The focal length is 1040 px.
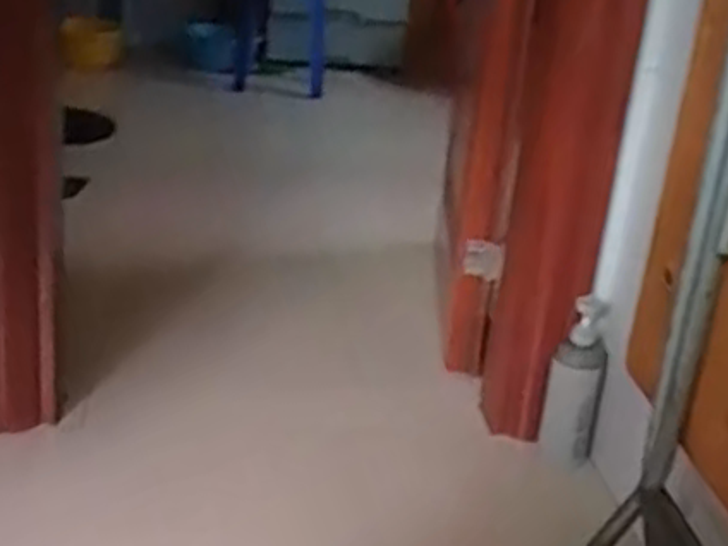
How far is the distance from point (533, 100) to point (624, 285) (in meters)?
0.32

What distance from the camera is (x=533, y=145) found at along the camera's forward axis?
157.4 cm

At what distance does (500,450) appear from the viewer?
166.7cm

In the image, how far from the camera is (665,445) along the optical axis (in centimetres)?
116.9

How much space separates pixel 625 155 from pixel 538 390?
0.39 m

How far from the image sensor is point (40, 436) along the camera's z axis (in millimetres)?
1551

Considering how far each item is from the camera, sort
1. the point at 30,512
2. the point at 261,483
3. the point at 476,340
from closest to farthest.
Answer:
the point at 30,512 < the point at 261,483 < the point at 476,340

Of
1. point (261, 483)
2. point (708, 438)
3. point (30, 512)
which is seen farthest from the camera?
point (261, 483)

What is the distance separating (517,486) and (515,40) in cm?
69.1

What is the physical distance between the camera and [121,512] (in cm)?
150.6

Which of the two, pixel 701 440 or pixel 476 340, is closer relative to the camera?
pixel 701 440

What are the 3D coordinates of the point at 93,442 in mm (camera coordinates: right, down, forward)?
(-410, 257, 1579)

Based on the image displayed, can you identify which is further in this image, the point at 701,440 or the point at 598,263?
the point at 598,263

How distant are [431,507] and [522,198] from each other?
0.50 meters

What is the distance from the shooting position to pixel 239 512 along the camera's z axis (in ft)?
5.15

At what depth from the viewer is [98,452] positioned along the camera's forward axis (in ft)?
5.16

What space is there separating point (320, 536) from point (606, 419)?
0.47 m

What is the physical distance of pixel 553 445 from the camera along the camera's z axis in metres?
1.62

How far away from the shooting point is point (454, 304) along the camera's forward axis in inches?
72.85

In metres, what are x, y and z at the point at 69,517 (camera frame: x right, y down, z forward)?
(-0.418, 0.348, 1.478)

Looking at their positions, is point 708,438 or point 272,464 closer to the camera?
point 708,438

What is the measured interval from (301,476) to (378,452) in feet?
0.45

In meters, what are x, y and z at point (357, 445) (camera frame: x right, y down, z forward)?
(-0.010, 0.283, 1.698)
